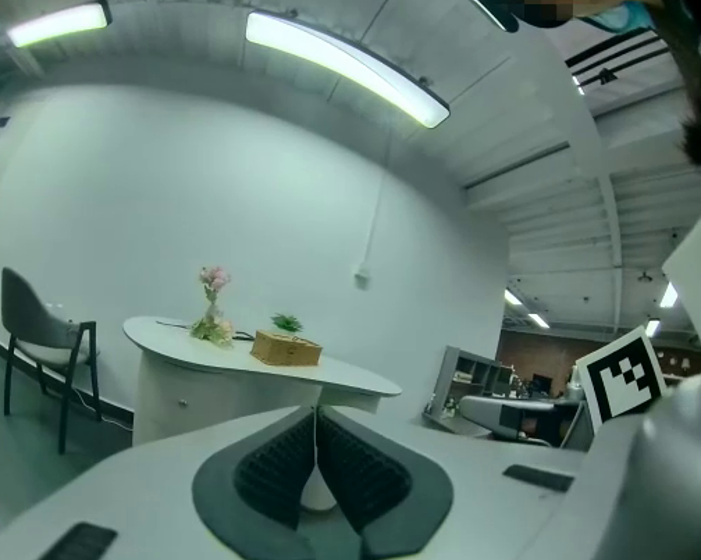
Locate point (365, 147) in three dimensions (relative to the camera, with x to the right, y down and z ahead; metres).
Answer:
(0.141, -1.065, 1.597)

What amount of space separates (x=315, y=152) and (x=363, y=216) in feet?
1.888

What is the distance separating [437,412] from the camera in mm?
1601

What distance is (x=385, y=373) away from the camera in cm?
149.0

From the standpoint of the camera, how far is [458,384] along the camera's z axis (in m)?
1.709

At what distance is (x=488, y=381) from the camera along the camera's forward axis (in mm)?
2077

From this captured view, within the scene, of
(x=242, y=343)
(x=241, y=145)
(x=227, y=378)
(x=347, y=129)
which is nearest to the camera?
(x=227, y=378)

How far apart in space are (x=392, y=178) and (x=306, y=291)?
117.4 cm

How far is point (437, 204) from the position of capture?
1.904 m

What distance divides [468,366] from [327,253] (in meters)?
1.617

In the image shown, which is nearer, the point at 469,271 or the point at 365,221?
the point at 365,221

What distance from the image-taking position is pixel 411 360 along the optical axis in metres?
1.608

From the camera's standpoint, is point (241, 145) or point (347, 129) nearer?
point (241, 145)

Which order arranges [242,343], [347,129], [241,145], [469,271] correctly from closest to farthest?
[242,343], [241,145], [347,129], [469,271]

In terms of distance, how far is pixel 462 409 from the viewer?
0.201 metres

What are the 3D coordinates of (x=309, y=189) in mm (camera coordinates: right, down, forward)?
(-258, -606, 1343)

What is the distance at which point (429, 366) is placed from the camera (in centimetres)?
170.0

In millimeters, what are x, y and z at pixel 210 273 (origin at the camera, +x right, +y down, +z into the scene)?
(-600, -43, 792)

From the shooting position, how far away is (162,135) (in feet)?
3.019

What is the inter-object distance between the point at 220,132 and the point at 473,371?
282.4 cm

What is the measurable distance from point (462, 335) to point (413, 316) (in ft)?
2.280

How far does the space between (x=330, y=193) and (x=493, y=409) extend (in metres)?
1.457

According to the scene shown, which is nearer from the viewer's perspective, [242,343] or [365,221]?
[242,343]
